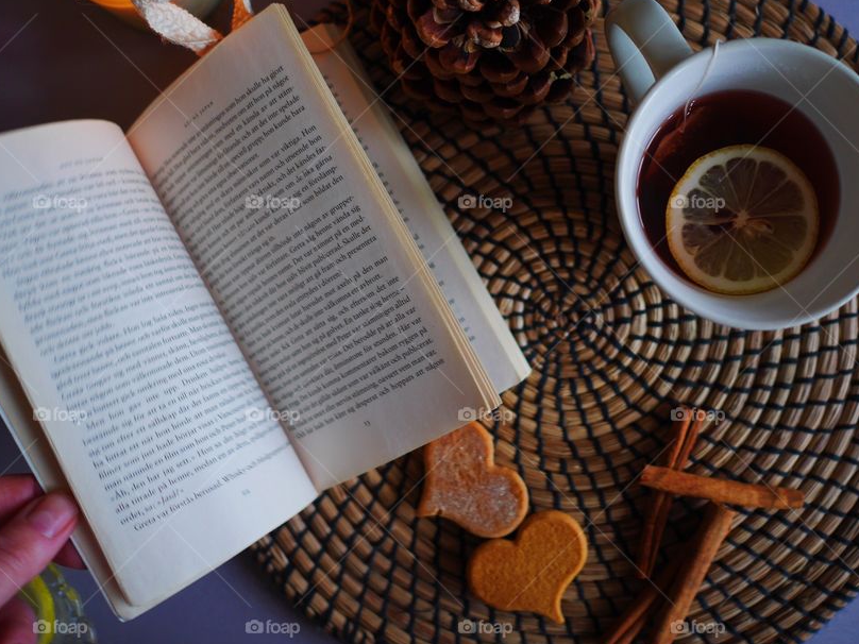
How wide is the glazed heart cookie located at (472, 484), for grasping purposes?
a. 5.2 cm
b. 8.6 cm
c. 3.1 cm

a

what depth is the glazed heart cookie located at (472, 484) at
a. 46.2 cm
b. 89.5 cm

a

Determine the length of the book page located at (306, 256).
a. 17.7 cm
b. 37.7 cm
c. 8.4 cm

a

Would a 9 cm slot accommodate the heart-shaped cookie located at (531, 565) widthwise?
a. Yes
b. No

a

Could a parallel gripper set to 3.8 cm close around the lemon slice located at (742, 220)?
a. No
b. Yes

a

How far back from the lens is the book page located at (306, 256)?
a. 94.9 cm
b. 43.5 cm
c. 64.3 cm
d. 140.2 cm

b

